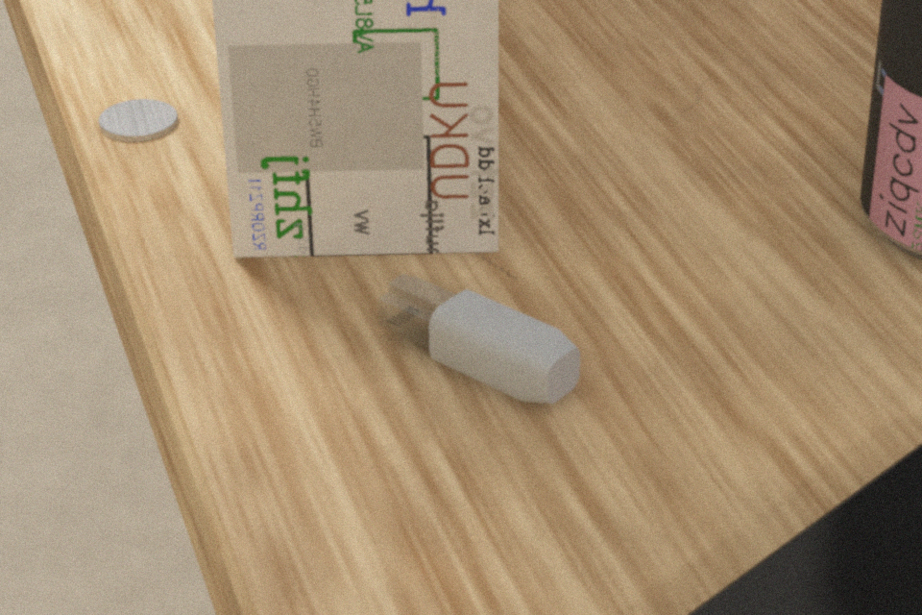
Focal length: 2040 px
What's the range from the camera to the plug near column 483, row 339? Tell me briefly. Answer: I'd say 41.0 centimetres.
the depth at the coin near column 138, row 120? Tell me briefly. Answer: Roughly 51.2 centimetres from the viewpoint.
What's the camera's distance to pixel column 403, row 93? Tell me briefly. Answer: Estimated at 43.8 centimetres.
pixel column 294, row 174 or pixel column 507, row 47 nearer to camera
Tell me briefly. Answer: Pixel column 294, row 174 sits closer.
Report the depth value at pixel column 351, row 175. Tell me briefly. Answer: Estimated at 44.8 centimetres.
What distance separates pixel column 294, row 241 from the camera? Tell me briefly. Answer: Roughly 45.7 centimetres.
